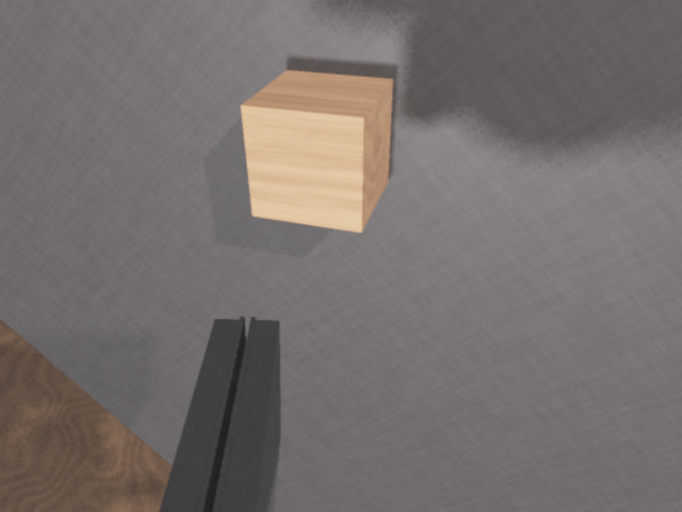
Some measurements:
Which is the more distant of the spot at (x=122, y=501) and the spot at (x=340, y=171)? Answer: The spot at (x=122, y=501) is the farther one.
Find the distance between the spot at (x=340, y=171) and the spot at (x=47, y=504). [meters] Answer: Around 0.534 metres, point to point.
Please compute the straight-line distance between the block located at (x=319, y=148) and the spot at (x=122, y=501). [meters] Answer: I'd say 0.558 metres.
Along the viewing direction, how far away is the block located at (x=319, y=148), in meters? Answer: About 0.148 metres from the camera.
Which is closest to the camera between the spot at (x=72, y=299) and the spot at (x=558, y=8)? Answer: The spot at (x=558, y=8).
camera to the spot at (x=112, y=451) distance pls
[meters] Answer: Estimated at 0.595 metres.
Tell me the distance between the spot at (x=112, y=451) and the spot at (x=440, y=2). [meters] Answer: They're about 0.585 metres apart.
